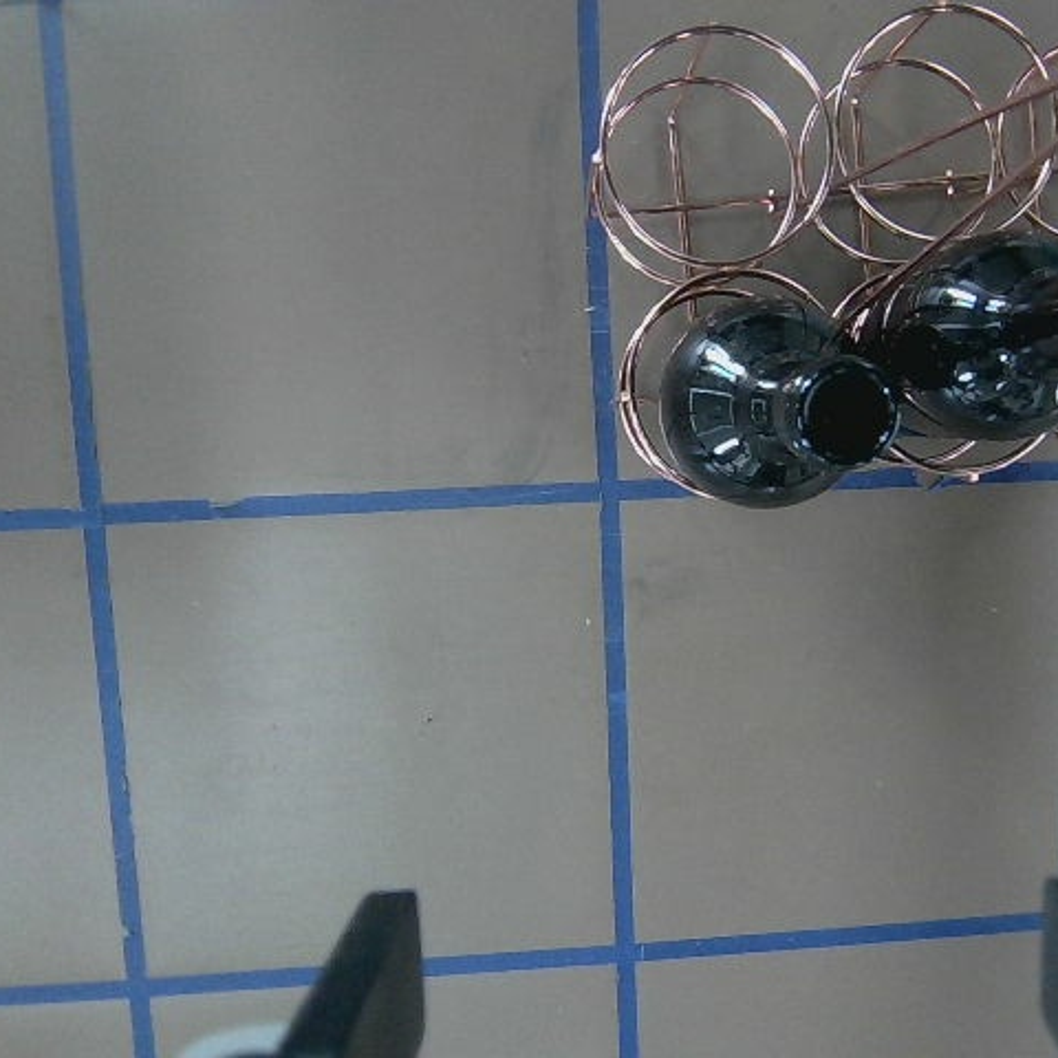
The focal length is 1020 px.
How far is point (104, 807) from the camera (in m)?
0.497
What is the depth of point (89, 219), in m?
0.466
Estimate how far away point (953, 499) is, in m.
0.512
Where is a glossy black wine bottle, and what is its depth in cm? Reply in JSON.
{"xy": [772, 406], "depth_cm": 28.1}
